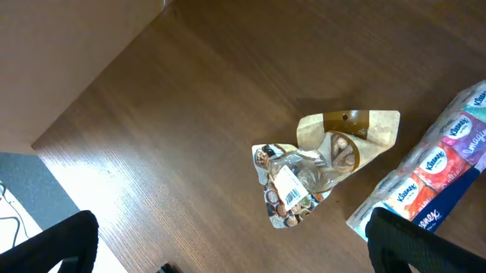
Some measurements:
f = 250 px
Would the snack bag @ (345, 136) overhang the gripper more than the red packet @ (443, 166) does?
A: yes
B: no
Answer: A: yes
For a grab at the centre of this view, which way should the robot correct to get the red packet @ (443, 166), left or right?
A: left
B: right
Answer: B: right
